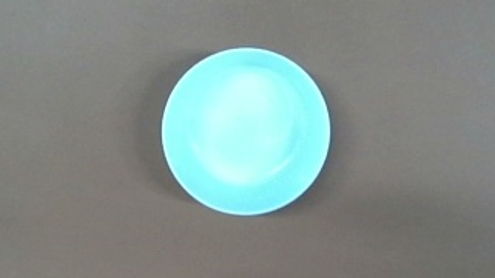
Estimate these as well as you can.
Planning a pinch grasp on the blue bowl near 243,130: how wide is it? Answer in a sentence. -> The physical width of the blue bowl near 243,130 comes out to 12.2 centimeters.
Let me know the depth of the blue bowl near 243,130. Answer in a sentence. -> Along the camera's viewing axis, the blue bowl near 243,130 is 46.1 centimeters out.
